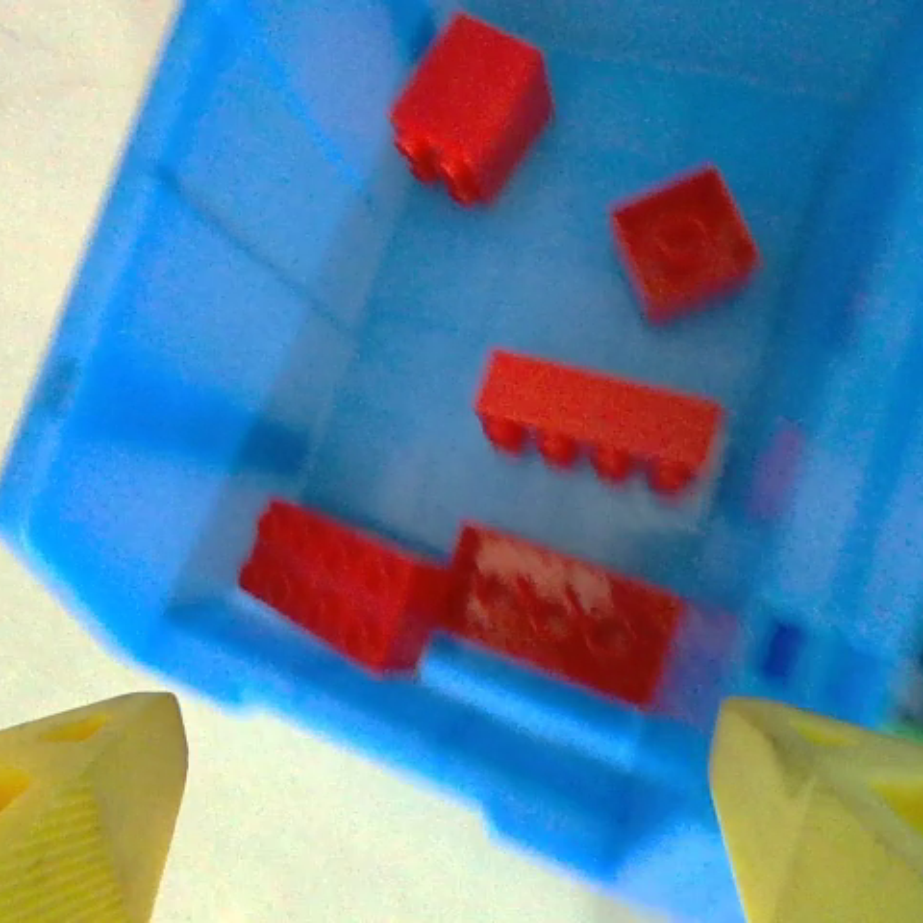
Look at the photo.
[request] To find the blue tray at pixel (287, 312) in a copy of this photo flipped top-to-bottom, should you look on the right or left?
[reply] left
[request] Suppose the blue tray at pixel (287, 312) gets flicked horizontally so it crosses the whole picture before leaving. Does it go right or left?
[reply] right
